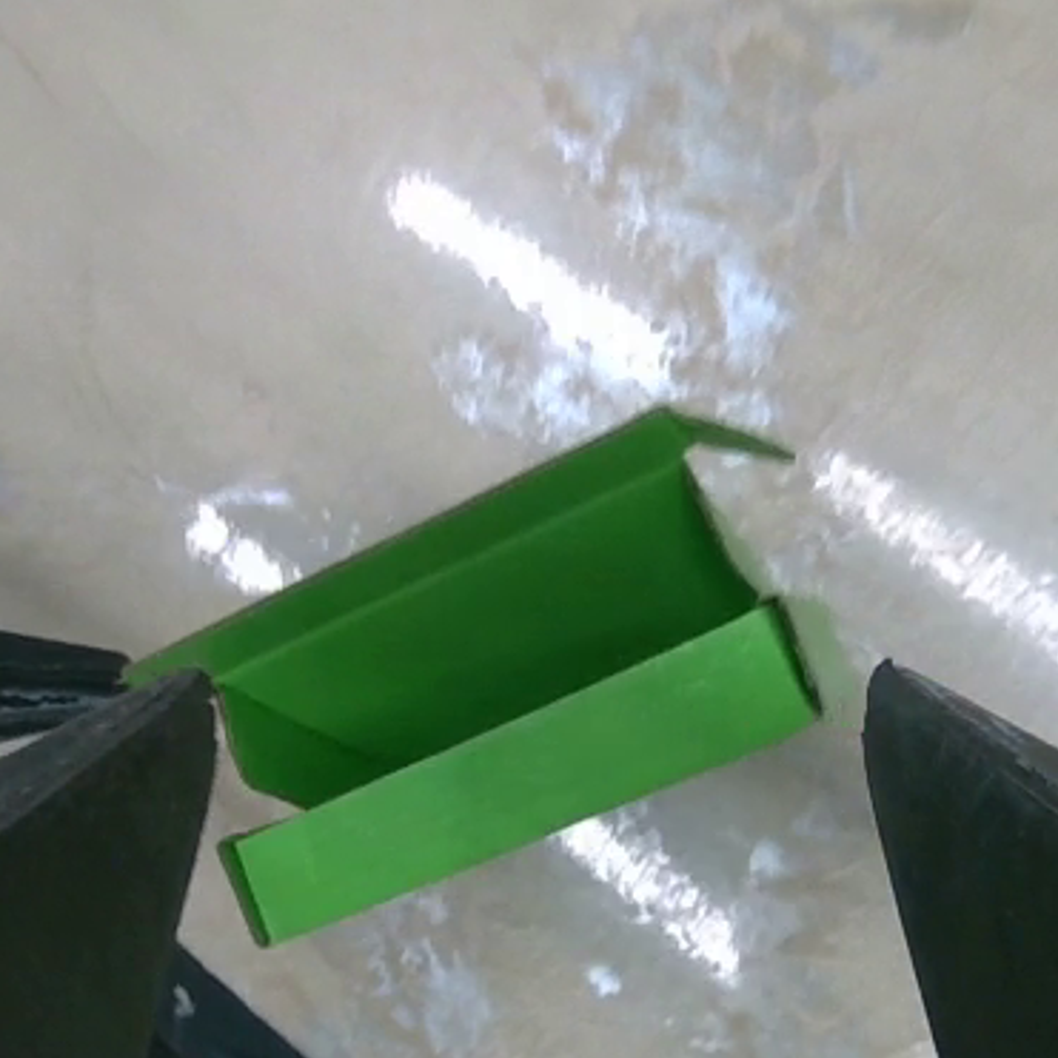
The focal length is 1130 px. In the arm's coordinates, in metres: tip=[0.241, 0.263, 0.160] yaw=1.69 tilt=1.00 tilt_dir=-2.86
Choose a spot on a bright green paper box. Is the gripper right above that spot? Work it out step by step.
Bright green paper box: at (563, 645)
Going straight down, the gripper lands at: (618, 684)
Error right in the image ≈ -0.024 m
Error up in the image ≈ 0.009 m
Image right, in the arm's axes = (cos(yaw), sin(yaw)) = (cos(1.69), sin(1.69)) = (-0.119, 0.993)
Image up, in the arm's axes = (-sin(yaw), cos(yaw)) = (-0.993, -0.119)
Move = error right * image right + error up * image up = -0.024 * (-0.119, 0.993) + 0.009 * (-0.993, -0.119) = (-0.006, -0.025) m
Goal = tip + move = (0.241, 0.263) + (-0.006, -0.025) = (0.235, 0.238) m
Distance to move = sqrt((-0.006)^2 + (-0.025)^2) = 0.026 m
Lined up (within 0.02 m)? 0.026 >= 0.02, so no
